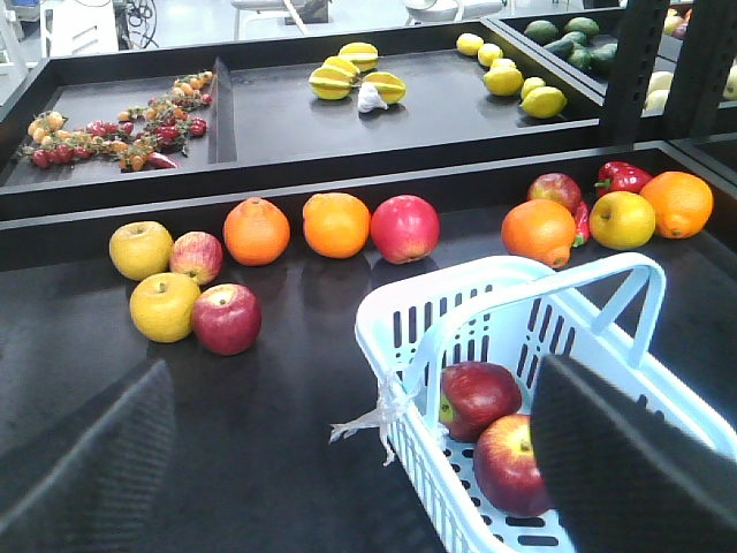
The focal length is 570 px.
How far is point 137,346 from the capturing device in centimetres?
68.1

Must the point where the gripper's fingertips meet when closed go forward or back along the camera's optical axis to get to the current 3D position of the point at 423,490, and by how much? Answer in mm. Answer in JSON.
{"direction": "forward", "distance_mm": 324}

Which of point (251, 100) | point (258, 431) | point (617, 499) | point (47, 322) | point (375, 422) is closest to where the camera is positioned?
point (617, 499)

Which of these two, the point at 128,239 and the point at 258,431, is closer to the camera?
the point at 258,431

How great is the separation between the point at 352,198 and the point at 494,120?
527 millimetres

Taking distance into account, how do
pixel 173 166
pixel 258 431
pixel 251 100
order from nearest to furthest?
1. pixel 258 431
2. pixel 173 166
3. pixel 251 100

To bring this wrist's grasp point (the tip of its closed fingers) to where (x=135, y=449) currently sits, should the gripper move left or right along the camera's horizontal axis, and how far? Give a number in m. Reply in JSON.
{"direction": "left", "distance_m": 0.039}

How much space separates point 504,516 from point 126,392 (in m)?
0.466

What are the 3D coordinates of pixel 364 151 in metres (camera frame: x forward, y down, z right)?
(0.933, -0.164, 0.012)

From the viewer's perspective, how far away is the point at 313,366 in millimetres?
644

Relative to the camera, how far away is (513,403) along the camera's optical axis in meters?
0.526

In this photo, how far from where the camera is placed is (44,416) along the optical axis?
0.598 m

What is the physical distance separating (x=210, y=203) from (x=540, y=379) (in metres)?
0.748

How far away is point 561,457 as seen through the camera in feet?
0.353

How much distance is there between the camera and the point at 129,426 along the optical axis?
0.319 feet

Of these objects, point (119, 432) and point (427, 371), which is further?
point (427, 371)

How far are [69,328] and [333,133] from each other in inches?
25.39

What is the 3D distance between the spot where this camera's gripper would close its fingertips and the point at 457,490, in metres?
0.269

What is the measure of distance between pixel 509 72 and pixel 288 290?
79.2 centimetres

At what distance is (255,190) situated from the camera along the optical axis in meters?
0.928

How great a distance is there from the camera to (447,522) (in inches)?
16.28

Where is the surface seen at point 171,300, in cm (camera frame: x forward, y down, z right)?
(65.5, 5.6, -21.3)

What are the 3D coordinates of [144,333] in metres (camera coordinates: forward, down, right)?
(0.667, 0.096, -0.248)

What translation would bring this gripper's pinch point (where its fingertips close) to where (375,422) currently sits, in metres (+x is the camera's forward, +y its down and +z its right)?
(0.296, 0.094, 0.013)

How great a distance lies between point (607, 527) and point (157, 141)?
1.142m

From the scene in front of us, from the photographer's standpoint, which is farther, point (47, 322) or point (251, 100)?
point (251, 100)

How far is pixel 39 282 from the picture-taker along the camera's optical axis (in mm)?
788
